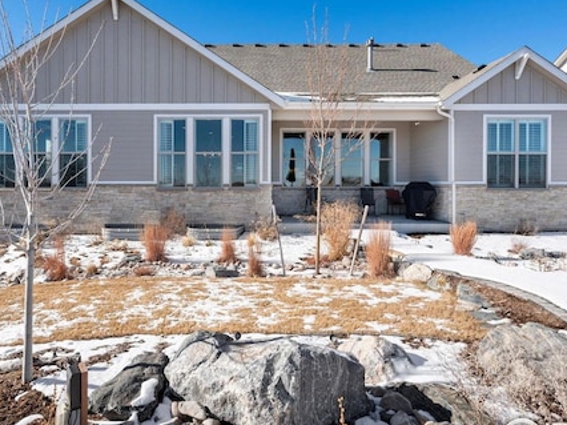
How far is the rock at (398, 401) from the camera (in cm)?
262.5
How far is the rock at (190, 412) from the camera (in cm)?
254.6
